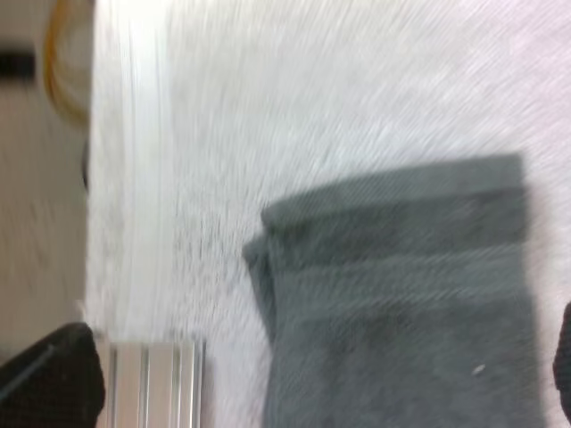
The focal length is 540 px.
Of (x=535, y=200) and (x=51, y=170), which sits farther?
(x=51, y=170)

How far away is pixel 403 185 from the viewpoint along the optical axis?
0.27 m

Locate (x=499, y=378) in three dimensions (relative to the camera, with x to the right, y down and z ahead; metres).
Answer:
(0.101, 0.078, 0.273)

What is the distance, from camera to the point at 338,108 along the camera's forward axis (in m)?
0.29

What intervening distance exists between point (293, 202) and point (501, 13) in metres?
0.15

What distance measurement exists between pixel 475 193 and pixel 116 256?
193mm

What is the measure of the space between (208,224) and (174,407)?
0.10 metres

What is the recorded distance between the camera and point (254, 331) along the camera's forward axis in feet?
0.95

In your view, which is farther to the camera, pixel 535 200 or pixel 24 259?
pixel 24 259

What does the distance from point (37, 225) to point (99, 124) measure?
3.229 ft

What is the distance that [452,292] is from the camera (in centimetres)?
27.7

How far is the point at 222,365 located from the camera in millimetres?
290

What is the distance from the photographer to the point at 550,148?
0.914 feet

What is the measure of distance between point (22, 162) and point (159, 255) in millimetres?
1050

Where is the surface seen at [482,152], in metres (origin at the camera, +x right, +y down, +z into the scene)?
(0.096, -0.037, 0.282)

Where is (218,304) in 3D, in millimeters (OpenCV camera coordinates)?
(-43, 44, 293)

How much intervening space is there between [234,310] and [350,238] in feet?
0.24

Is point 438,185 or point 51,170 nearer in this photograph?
point 438,185

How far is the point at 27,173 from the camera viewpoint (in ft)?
3.91

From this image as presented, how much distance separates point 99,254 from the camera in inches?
11.88

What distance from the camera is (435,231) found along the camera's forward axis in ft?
0.90
